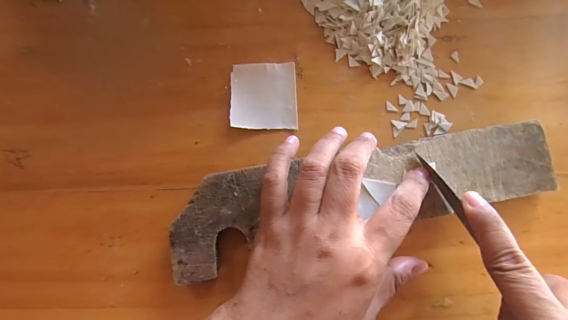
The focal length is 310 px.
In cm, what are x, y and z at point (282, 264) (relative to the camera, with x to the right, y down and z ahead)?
(-0.1, 5.7, 17.1)

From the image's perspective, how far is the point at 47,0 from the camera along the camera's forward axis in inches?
9.65

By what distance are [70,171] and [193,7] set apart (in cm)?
15.7

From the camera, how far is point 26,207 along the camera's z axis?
0.226 metres

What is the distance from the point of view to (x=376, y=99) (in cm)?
23.6

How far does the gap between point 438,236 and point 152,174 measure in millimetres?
212

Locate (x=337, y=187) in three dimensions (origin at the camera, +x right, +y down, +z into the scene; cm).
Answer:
(3.0, 1.5, 17.4)

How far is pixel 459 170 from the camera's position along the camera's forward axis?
0.214m

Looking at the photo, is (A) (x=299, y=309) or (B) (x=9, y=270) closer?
(A) (x=299, y=309)

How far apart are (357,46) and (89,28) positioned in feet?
0.691

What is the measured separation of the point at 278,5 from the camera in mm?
248

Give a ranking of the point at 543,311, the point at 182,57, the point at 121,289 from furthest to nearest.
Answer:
the point at 182,57
the point at 121,289
the point at 543,311

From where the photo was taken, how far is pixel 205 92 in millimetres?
236

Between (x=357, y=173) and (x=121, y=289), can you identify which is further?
(x=121, y=289)

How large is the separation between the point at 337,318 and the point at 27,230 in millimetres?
225

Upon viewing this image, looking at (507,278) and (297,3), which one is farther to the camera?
(297,3)

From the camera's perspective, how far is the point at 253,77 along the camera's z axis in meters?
0.236

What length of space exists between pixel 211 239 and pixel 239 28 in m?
0.163

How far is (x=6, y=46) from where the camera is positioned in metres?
0.241

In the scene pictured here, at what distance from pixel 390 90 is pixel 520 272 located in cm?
14.1

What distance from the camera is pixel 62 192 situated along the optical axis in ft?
0.742

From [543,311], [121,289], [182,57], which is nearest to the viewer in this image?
[543,311]

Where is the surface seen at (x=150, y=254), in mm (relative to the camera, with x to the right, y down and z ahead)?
(-95, 67, 220)
